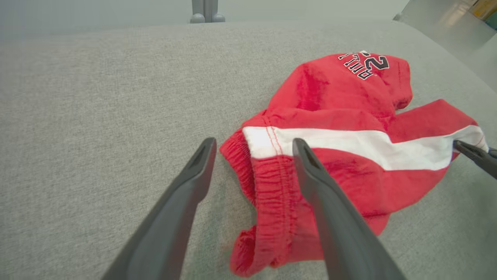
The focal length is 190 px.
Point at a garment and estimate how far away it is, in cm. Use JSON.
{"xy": [383, 151], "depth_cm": 17.1}
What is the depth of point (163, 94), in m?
0.20
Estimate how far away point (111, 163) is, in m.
0.15
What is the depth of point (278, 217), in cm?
10.4
